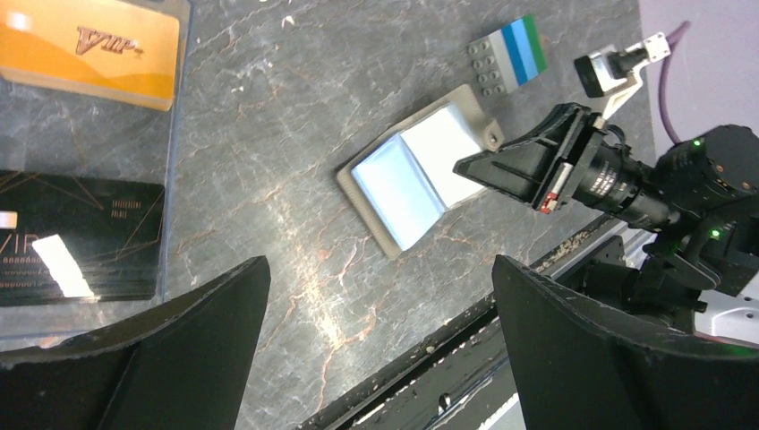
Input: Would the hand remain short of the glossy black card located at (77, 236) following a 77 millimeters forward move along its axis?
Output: nope
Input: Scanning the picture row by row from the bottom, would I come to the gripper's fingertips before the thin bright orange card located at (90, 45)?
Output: yep
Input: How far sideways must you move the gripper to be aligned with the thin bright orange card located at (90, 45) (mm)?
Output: left 172 millimeters
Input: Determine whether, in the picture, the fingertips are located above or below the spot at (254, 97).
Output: below
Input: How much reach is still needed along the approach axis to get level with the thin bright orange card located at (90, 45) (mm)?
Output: 143 millimeters
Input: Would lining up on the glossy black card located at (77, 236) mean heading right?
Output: nope
